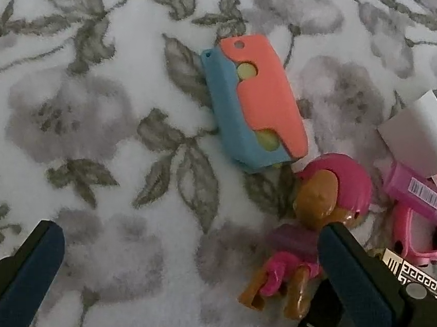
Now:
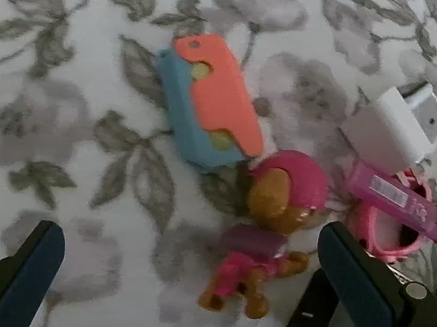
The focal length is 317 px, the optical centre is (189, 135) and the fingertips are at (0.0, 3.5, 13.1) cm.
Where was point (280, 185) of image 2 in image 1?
[329, 186]
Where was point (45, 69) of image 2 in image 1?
[85, 65]
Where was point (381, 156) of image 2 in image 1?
[417, 158]
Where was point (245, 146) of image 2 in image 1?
[290, 147]
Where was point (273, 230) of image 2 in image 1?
[316, 231]
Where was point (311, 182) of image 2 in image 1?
[357, 183]
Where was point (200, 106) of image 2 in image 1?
[246, 106]
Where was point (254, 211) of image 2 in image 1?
[300, 211]
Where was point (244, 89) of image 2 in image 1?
[290, 89]
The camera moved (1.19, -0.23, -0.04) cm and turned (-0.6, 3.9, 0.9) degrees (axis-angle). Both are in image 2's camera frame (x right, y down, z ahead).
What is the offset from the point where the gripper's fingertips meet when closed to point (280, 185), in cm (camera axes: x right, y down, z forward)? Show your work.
Same point in image 1: (329, 186)
Lens distortion: too large to triangulate
Estimated depth: about 13.1 cm
Right of the camera = (x - centre x) * depth / focal length = (280 - 189) * 13.1 / 317 = 3.8 cm
Down from the camera = (y - centre y) * depth / focal length = (185 - 135) * 13.1 / 317 = 2.1 cm
From the fingertips = (right, down, depth) - fingertips = (3.8, 2.1, 13.1) - (0.0, 3.5, 13.1) = (3.8, -1.4, 0.0) cm
Between the fingers? maybe
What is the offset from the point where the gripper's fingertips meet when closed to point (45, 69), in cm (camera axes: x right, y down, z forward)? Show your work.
Same point in image 1: (85, 65)
Lens distortion: too large to triangulate
Estimated depth: about 16.8 cm
Right of the camera: about -8.4 cm
Down from the camera: about -3.9 cm
From the fingertips = (right, down, depth) - fingertips = (-8.4, -3.9, 16.8) - (0.0, 3.5, 13.1) = (-8.4, -7.4, 3.7) cm
Between the fingers? no
